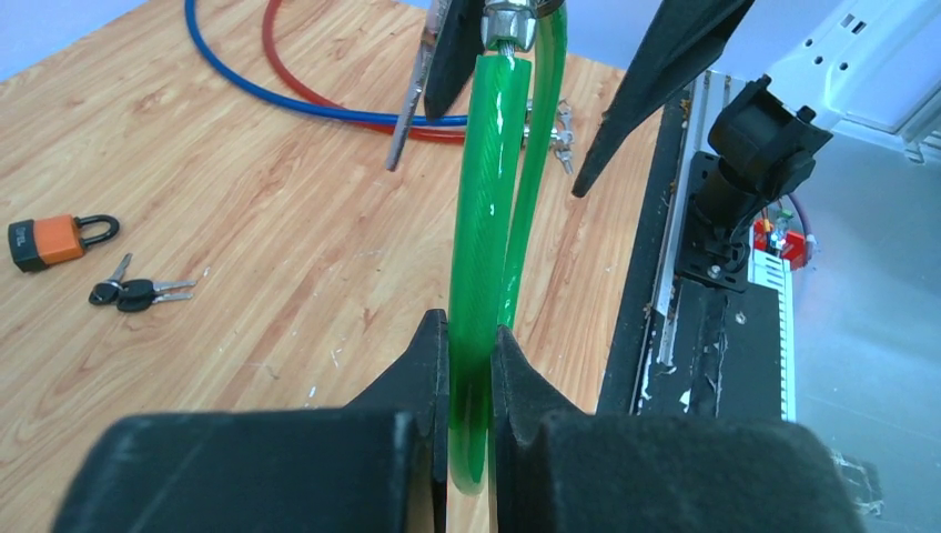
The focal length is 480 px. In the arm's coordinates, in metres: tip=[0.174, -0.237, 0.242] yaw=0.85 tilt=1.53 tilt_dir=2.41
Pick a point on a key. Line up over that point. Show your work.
Key: pixel (105, 291)
Spot straight below the gripper: (476, 331)
Error right in the picture ≈ -0.287 m
Error up in the picture ≈ 0.138 m
Picture right, in the arm's axes = (cos(yaw), sin(yaw)) = (cos(0.85), sin(0.85)) = (0.660, 0.751)
Picture up, in the arm's axes = (-sin(yaw), cos(yaw)) = (-0.751, 0.660)
Move = error right · picture right + error up · picture up = -0.287 · (0.660, 0.751) + 0.138 · (-0.751, 0.660) = (-0.293, -0.124) m
Goal = tip + move = (0.174, -0.237) + (-0.293, -0.124) = (-0.119, -0.361) m
Length of the move = √((-0.293)² + (-0.124)²) = 0.318 m
Lined up before moving (within 0.02 m)? 0.318 ≥ 0.02, so no
